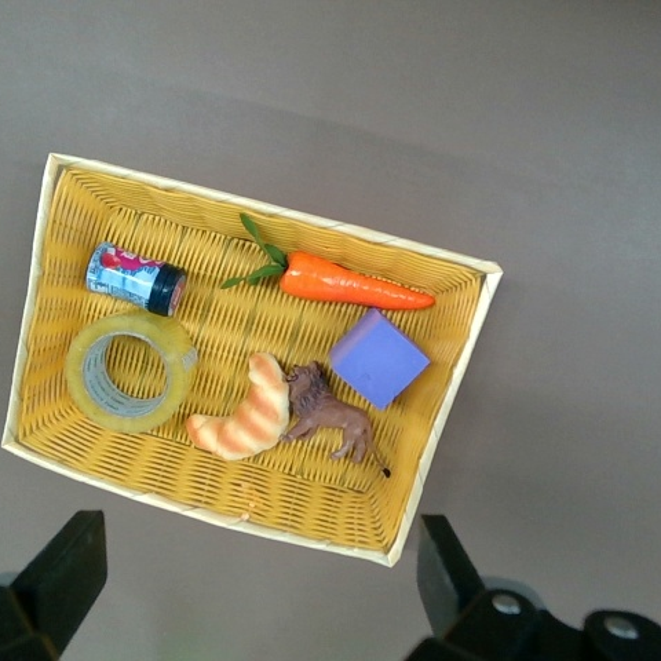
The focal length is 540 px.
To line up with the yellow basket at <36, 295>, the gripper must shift left.
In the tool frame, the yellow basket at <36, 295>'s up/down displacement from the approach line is 2.2 inches up.
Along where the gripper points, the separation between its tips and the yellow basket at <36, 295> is 12.4 inches.
